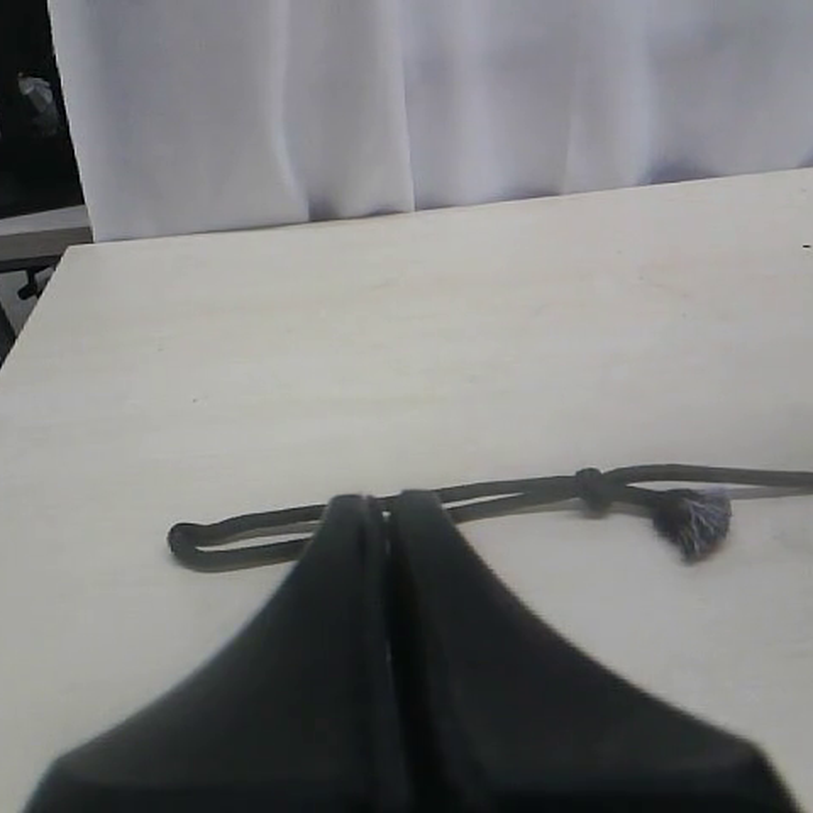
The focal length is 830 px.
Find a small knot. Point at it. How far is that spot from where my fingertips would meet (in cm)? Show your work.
Where the fingertips would meet: at (391, 591), depth ≈ 12.0 cm
Small knot: at (591, 486), depth ≈ 38.6 cm
Ahead = object depth − fingertip depth = 38.6 − 12.0 = 26.6 cm
Right of the fingertips ≈ 9.6 cm
Down from the fingertips ≈ 2.3 cm
Straight-line distance = √(ahead² + right² + down²) = √(26.6² + 9.6² + 2.3²) = 28.4 cm
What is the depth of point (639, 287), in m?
0.542
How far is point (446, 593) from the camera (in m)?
0.086
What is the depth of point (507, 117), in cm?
65.4
